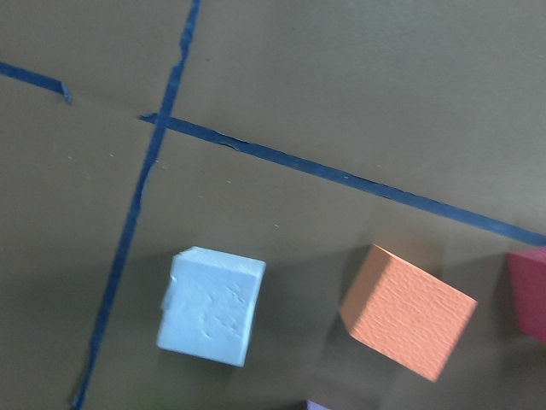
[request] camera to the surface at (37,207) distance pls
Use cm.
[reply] 32.9 centimeters
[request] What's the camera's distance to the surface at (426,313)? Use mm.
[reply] 254 millimeters
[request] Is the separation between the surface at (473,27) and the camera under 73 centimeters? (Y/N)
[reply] Y
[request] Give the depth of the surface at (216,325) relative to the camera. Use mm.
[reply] 255 millimeters
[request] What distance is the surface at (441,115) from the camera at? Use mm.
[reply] 309 millimeters
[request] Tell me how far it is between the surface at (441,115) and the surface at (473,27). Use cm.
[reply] 7.2 centimeters
